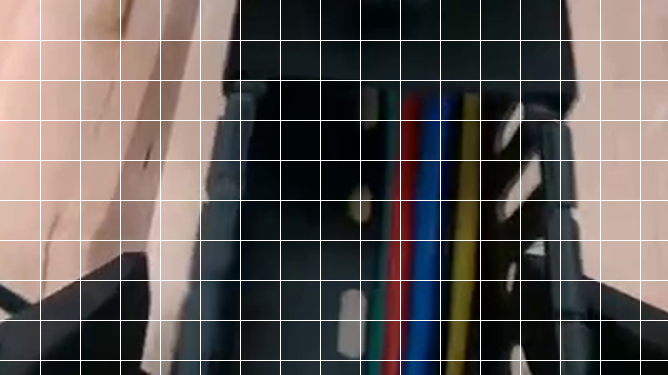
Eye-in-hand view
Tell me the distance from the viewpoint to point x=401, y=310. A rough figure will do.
approx. 11cm
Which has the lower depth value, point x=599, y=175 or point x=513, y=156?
point x=513, y=156
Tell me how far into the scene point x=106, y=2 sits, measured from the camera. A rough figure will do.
approx. 17cm
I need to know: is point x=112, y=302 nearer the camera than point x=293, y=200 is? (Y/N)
Y
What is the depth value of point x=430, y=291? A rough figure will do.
approx. 11cm
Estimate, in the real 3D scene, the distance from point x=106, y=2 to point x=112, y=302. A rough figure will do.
approx. 11cm
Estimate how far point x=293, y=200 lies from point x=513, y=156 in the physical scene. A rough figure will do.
approx. 4cm
